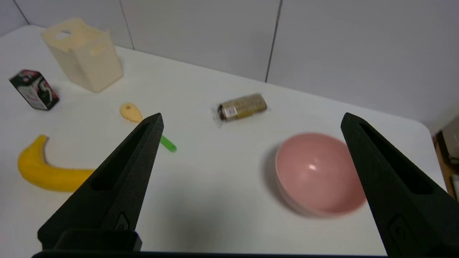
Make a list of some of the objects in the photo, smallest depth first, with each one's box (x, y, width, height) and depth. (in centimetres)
- yellow banana: [18, 135, 76, 57]; 39.5 cm
- pink bowl: [276, 133, 90, 83]; 42.6 cm
- small black box: [9, 70, 50, 40]; 46.5 cm
- spoon with green handle: [120, 103, 57, 50]; 50.4 cm

